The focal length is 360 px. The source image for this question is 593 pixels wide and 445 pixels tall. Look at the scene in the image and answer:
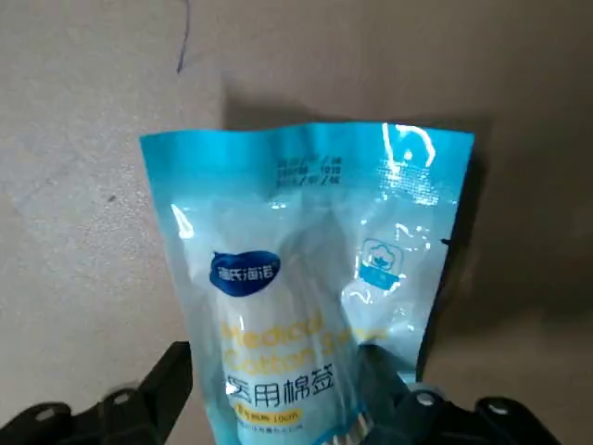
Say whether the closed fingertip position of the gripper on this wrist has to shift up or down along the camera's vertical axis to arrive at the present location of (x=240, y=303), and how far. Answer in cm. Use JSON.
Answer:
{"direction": "up", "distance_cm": 3.2}

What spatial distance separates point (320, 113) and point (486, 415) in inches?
3.65

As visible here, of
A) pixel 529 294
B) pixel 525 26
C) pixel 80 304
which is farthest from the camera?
pixel 80 304

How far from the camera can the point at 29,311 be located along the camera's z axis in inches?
6.12

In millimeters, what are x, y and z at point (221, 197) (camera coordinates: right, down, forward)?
(-20, -7, 95)

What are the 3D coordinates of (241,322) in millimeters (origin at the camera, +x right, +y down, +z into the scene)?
(-16, 29, 105)

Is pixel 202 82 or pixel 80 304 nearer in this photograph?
pixel 202 82

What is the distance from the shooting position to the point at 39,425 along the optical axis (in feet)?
0.298

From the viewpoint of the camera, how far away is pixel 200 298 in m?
0.108

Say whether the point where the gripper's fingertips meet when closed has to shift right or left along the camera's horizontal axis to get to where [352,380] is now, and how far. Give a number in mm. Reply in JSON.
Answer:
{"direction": "right", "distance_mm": 28}

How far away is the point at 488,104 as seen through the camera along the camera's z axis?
0.326 feet

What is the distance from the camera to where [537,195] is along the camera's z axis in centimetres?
10.9

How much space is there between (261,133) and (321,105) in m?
0.023

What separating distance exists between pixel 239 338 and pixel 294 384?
0.023 metres

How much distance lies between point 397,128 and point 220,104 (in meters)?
0.052

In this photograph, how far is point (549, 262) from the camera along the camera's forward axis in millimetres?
118

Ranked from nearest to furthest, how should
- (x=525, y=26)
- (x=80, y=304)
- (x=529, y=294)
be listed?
(x=525, y=26) → (x=529, y=294) → (x=80, y=304)

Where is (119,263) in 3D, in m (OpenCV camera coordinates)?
(-0.069, 0.015, 0.139)

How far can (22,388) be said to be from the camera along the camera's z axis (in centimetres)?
18.0

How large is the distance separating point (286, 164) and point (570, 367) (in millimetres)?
133

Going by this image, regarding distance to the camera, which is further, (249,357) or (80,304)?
(80,304)

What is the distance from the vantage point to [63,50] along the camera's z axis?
10.6cm

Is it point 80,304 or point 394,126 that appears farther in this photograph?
point 80,304

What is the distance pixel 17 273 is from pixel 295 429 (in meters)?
0.128

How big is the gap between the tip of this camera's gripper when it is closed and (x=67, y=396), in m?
0.114

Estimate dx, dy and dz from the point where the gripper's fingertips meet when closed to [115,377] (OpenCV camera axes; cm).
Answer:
(-7.8, 1.8, 1.2)

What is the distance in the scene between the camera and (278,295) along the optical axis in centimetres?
10.5
